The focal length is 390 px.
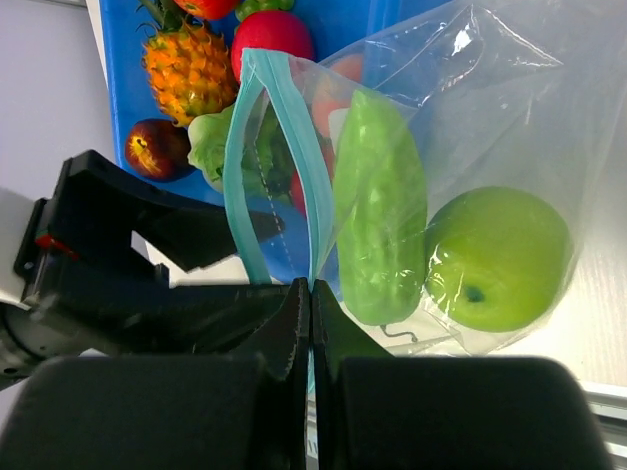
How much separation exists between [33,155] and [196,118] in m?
0.50

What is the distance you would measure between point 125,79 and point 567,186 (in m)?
0.47

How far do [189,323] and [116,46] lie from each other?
399 mm

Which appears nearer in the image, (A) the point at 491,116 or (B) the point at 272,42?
(A) the point at 491,116

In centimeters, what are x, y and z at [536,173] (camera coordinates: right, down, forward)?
(15.7, -4.3, 27.2)

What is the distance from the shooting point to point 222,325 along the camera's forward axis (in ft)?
0.67

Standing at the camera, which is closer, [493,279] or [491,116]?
[493,279]

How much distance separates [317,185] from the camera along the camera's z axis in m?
0.15

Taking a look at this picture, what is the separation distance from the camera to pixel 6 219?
17.5cm

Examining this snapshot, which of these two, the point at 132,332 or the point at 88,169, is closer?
the point at 132,332

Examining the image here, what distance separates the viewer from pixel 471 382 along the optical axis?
33 mm

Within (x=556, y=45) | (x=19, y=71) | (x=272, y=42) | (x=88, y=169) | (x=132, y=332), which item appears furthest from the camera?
(x=19, y=71)

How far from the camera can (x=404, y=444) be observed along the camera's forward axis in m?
0.03

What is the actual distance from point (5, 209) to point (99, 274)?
0.06 meters

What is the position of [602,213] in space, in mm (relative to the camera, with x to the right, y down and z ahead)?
(192, -14, 256)

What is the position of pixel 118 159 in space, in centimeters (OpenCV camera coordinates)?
(-24.6, -9.5, 49.3)

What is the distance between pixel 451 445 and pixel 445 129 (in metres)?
0.28

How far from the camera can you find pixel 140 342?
183mm

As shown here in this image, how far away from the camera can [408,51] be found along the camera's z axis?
0.889 ft

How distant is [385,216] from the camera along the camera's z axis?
18.5cm

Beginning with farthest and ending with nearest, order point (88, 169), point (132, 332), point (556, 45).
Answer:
point (556, 45), point (88, 169), point (132, 332)

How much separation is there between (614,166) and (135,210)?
0.30 m

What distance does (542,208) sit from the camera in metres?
0.20
